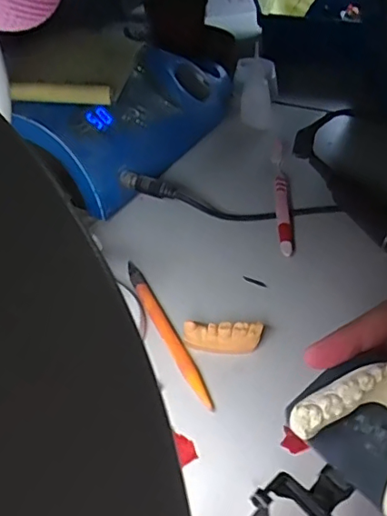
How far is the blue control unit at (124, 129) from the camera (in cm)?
52.1
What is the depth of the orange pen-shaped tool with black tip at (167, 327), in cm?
36.3
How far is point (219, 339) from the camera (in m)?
0.344
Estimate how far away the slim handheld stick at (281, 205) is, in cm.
49.4
